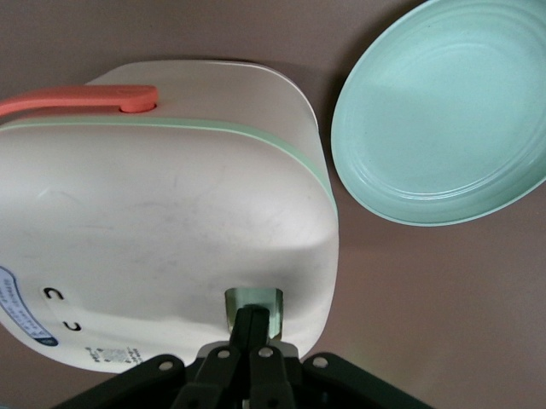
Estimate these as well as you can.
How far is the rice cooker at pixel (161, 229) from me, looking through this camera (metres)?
From the viewpoint of this photo, the rice cooker at pixel (161, 229) is 0.126 m away.
